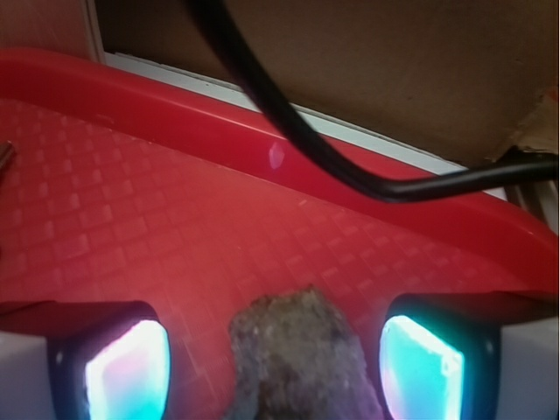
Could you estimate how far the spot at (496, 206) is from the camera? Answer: The spot at (496, 206) is at a depth of 105 mm.
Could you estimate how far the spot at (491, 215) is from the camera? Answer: The spot at (491, 215) is at a depth of 105 mm.
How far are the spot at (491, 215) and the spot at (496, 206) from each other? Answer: Measured point to point, the spot at (491, 215) and the spot at (496, 206) are 4 mm apart.
